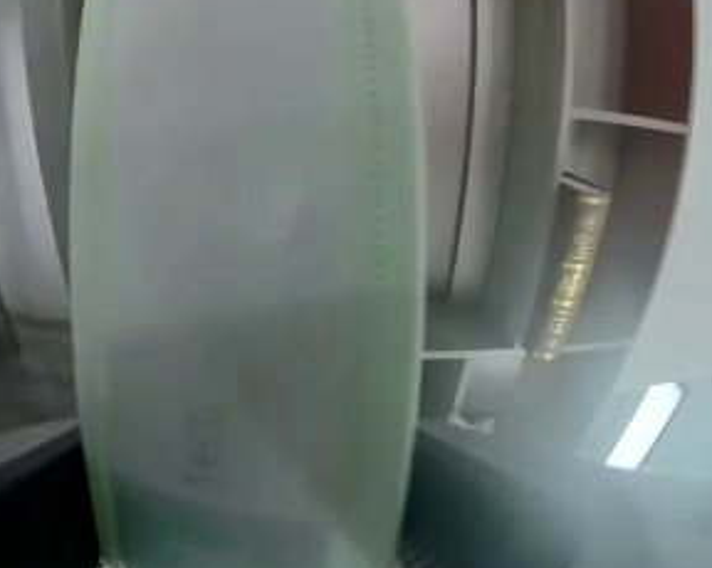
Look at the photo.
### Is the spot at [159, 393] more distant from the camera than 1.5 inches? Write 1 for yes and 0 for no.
1

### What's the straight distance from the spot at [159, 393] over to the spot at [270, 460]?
approximately 1.1 inches

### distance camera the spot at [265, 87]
approximately 2.6 inches

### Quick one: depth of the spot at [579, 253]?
approximately 16.6 inches

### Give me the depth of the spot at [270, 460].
approximately 3.0 inches

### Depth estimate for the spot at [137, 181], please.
approximately 2.5 inches

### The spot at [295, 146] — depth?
approximately 2.7 inches

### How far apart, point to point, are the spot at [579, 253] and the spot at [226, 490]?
approximately 17.9 inches

